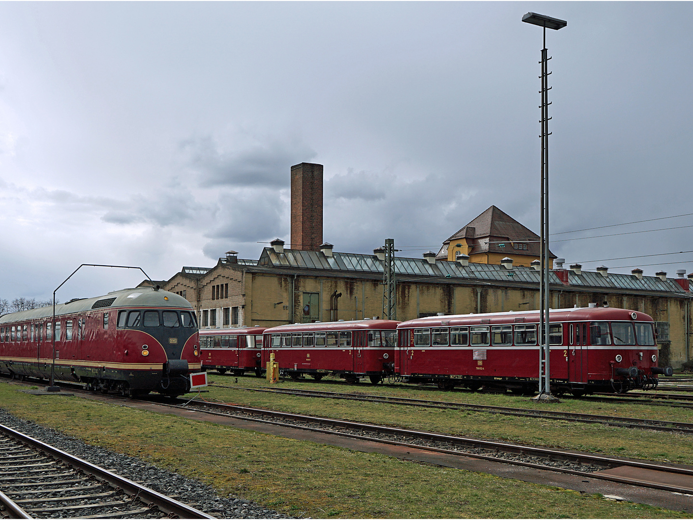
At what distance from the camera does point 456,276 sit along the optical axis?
198 ft

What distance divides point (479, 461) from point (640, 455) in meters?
3.00

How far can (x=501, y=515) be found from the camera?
8274 mm

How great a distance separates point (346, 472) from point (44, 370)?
22.7 meters

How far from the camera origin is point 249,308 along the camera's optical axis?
51.6 meters

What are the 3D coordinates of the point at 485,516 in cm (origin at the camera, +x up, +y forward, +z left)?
(-288, 820, -156)

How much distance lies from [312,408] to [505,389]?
1206 centimetres

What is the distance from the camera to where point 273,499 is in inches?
349

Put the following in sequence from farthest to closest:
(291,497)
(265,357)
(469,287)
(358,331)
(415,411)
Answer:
(469,287), (265,357), (358,331), (415,411), (291,497)

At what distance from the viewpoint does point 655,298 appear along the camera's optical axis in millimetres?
67339

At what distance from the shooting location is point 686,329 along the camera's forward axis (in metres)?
68.1

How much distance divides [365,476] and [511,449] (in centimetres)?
369

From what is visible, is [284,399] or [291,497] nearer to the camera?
[291,497]

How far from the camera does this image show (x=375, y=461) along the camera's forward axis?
1156 centimetres

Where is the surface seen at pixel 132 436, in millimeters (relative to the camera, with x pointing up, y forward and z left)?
(-3452, 13957, 4181)

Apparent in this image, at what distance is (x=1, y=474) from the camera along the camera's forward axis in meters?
10.3

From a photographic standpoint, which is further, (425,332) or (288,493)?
(425,332)

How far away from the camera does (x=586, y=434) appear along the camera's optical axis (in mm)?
15470

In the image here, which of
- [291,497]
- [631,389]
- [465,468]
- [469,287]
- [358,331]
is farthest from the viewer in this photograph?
[469,287]

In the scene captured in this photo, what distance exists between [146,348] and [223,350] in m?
24.0

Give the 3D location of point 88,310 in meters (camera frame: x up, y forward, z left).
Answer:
(-1.76, 24.69, 8.91)

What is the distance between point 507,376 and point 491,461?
48.6 ft
